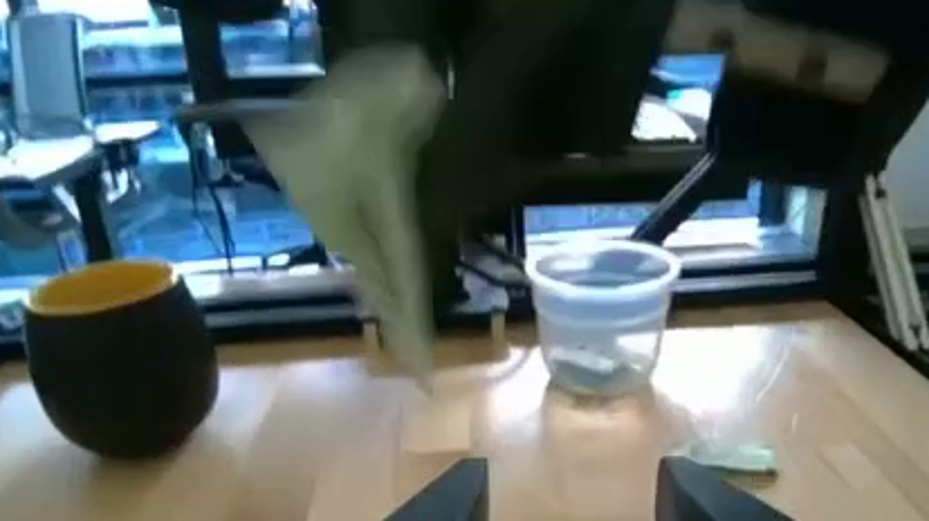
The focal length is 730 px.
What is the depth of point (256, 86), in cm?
91.4
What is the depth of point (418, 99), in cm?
12.1
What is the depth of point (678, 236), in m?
0.772
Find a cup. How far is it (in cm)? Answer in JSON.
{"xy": [124, 367], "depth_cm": 42.2}
